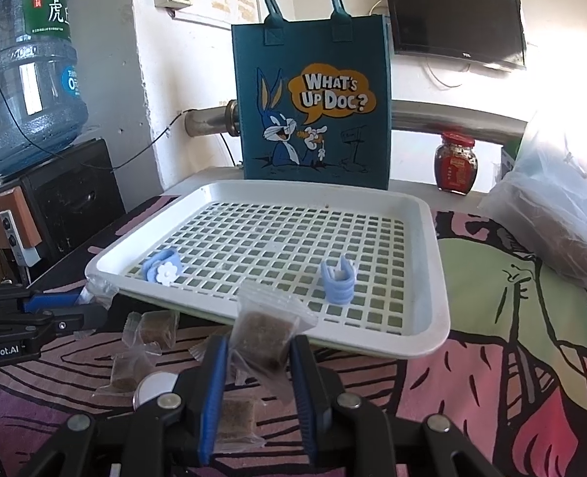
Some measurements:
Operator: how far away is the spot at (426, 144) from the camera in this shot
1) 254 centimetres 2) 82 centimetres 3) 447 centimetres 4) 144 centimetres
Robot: 4
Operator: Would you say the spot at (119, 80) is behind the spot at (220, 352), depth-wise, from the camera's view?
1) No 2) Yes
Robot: 2
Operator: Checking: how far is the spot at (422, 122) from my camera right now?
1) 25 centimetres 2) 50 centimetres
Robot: 2
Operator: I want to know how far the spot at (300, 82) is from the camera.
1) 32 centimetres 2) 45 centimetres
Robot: 2
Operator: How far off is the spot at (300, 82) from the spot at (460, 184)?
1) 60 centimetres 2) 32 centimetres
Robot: 2
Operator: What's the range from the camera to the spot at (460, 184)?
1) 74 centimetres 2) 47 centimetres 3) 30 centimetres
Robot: 2
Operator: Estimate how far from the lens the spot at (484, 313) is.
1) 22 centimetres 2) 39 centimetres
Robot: 1
